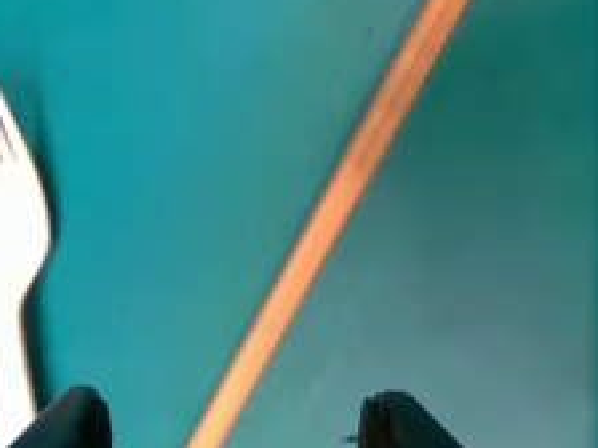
How much farther off is pixel (14,433) than pixel (292,276)? Reply in plain English. -> Pixel (14,433) is 40 mm farther back.
Camera distance of pixel (20,174)? Reply in plain English. -> 206 mm or so.
What's the range from the camera to pixel (105,86)? Reply in plain English. -> It's roughly 192 mm from the lens.
Guess how far pixel (484,241) is from the lens. Reply in plain English. -> I'd estimate 179 mm.
Need depth of pixel (289,100) from the camera. Reply in plain English. -> That's 180 mm.
Need depth of pixel (364,76) from the camera. Reply in plain English. -> Depth: 174 mm.
